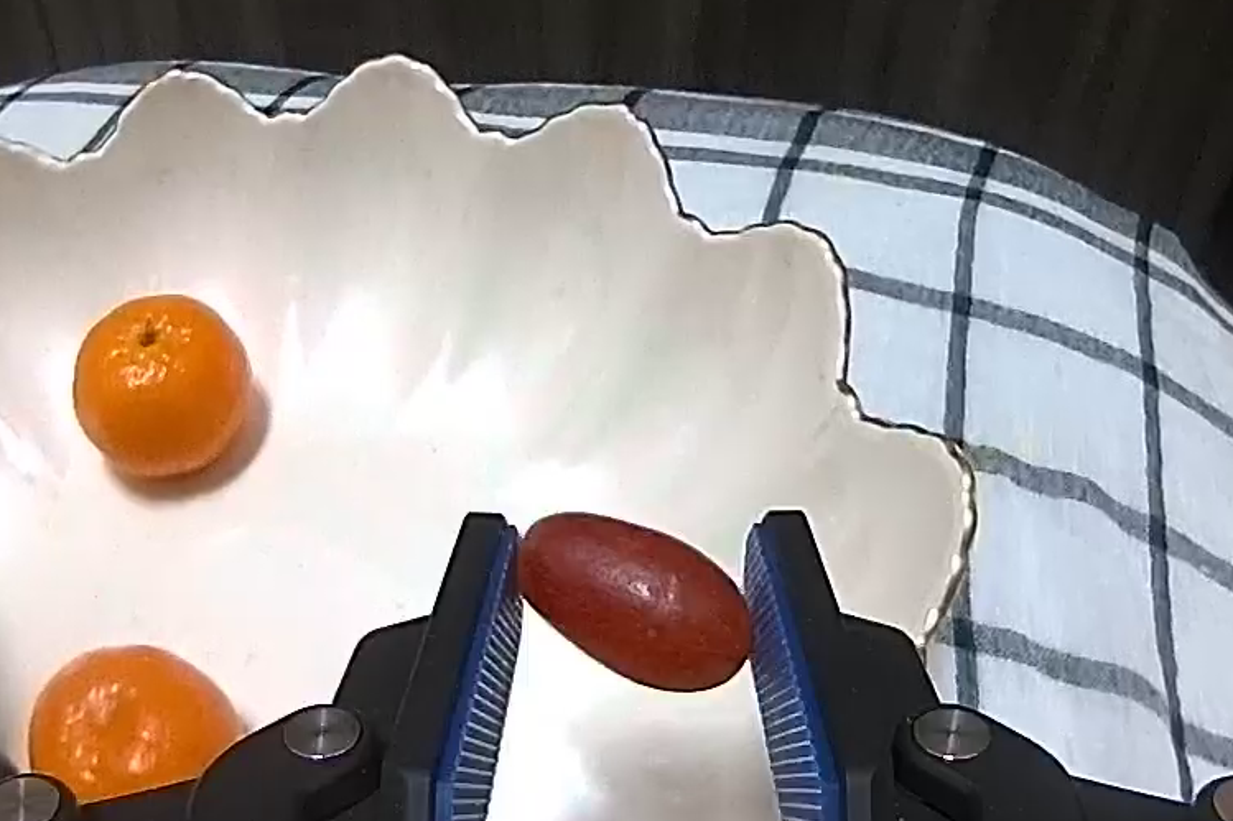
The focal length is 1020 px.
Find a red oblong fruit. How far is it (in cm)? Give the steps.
Pixel: (621, 593)
Endpoints: (608, 665), (660, 533)
Size in the image = √((660 − 608)² + (665 − 533)²) = 142 px
Physical size ≈ 1.6 cm
Depth = focal length × physical size / size in the image = 1020 × 1.6 / 142 = 11.5 cm
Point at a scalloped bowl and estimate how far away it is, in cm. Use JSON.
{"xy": [466, 318], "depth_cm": 25.4}
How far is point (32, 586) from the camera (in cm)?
20.7
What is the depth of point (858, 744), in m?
0.07
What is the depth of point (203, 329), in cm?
22.7
